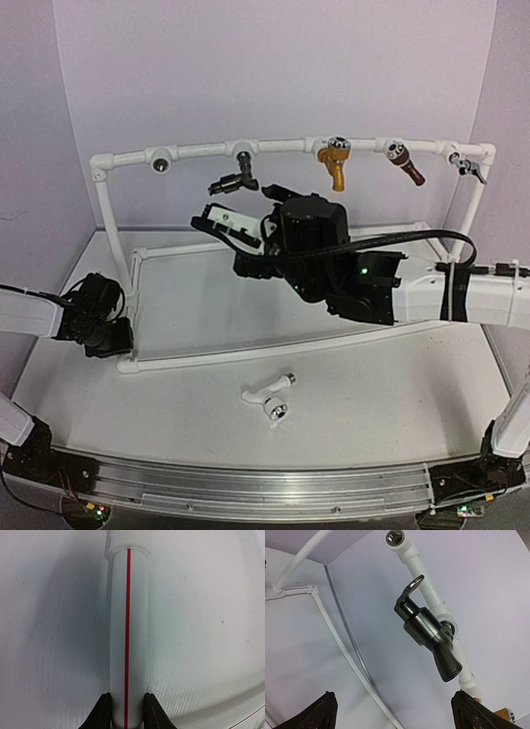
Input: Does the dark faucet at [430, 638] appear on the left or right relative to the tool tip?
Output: Right
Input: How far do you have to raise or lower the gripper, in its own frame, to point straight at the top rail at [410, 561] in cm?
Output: Up 9.2 cm
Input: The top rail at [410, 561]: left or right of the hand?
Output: Right
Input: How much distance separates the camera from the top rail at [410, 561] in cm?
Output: 20.3 cm
